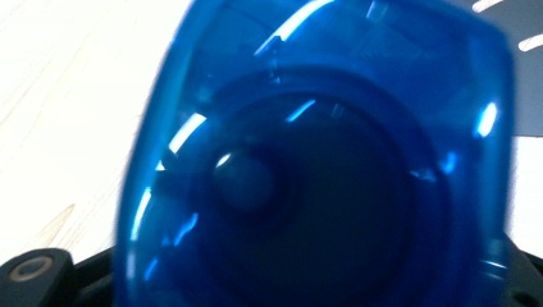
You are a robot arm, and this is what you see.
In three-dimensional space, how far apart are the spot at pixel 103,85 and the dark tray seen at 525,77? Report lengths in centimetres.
My estimate is 30.0 centimetres.

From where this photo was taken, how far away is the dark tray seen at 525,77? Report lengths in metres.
The camera is 0.185 metres from the dark tray seen at 525,77.

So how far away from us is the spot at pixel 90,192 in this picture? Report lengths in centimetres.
Roughly 19.7 centimetres.

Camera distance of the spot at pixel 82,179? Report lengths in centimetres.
About 19.9 centimetres.

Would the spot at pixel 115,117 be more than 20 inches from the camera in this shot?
no

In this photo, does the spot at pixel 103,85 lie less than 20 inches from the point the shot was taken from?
yes

